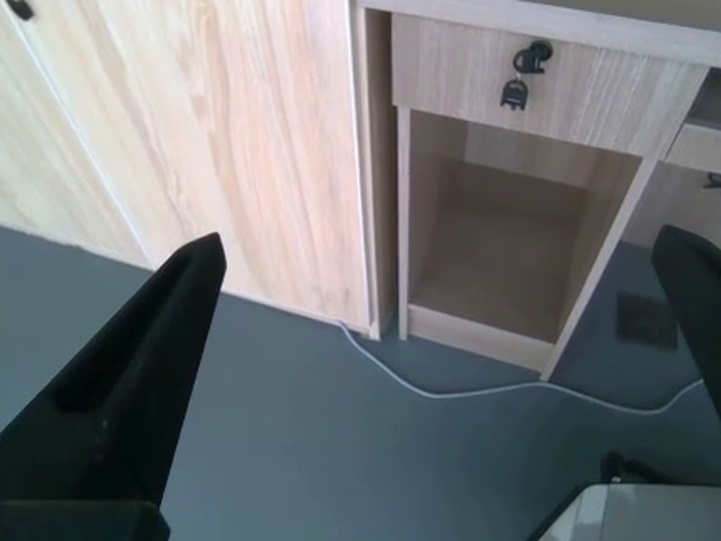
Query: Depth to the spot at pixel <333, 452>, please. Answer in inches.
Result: 33.2 in
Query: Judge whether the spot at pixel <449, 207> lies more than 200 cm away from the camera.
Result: no
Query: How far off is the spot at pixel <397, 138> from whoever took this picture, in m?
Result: 0.644 m
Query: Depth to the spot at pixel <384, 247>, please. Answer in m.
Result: 0.758 m
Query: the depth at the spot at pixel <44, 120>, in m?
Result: 0.732 m
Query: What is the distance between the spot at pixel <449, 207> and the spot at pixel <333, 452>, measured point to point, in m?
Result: 0.466 m
